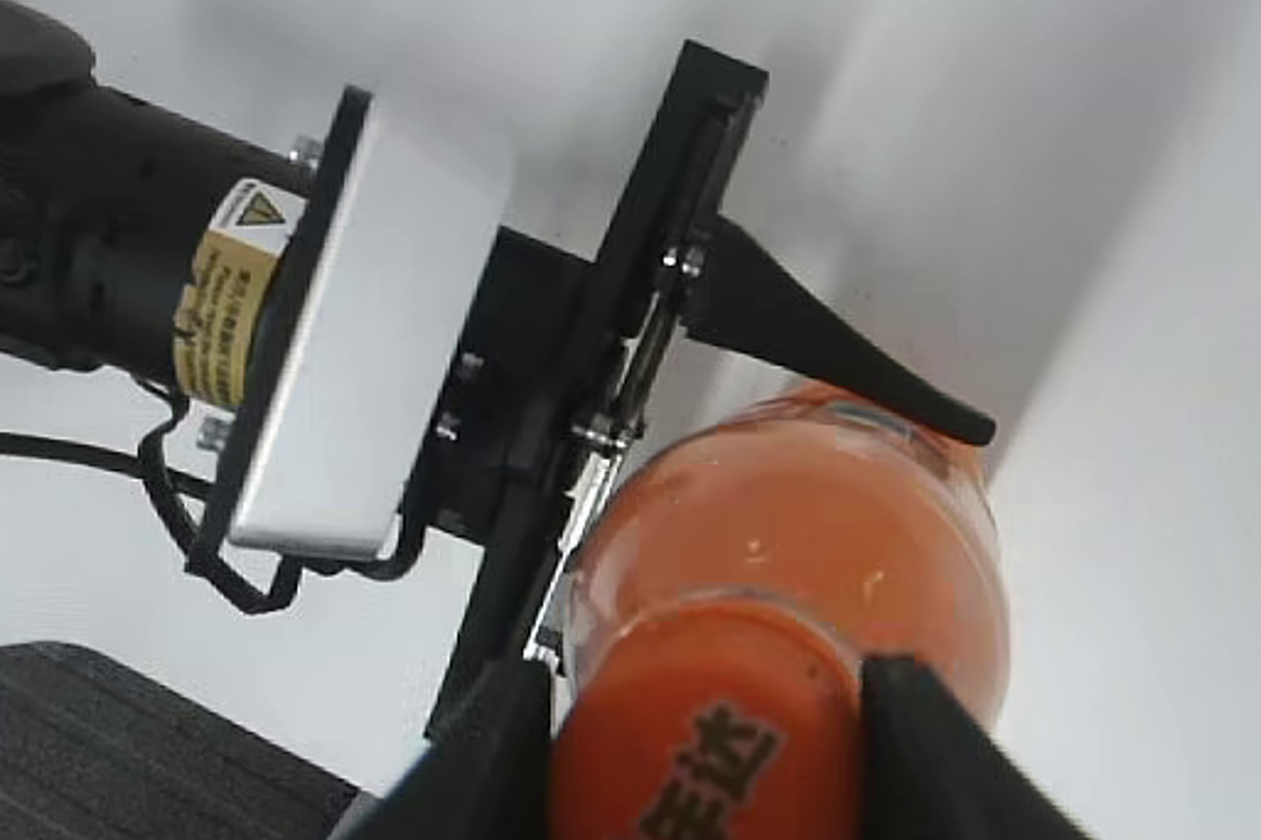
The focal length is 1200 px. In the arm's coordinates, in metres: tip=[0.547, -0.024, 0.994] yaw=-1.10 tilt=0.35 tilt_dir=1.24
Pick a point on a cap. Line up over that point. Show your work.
Cap: at (696, 811)
Where the gripper would land: (711, 753)
Gap right in the picture: about 0.002 m
Gap up in the picture: about 0.002 m
Picture right, in the arm's axes = (cos(yaw), sin(yaw)) = (cos(-1.10), sin(-1.10)) = (0.454, -0.891)
Picture up, in the arm's axes = (-sin(yaw), cos(yaw)) = (0.891, 0.454)
Move = gap right * picture right + gap up * picture up = 0.002 * (0.454, -0.891) + 0.002 * (0.891, 0.454) = (0.003, -0.001) m
Target = tip + move = (0.547, -0.024) + (0.003, -0.001) = (0.550, -0.025) m
Length of the move = sqrt(0.003^2 + (-0.001)^2) = 0.003 m
Lined up already (within 0.02 m)? 0.003 < 0.02, so yes
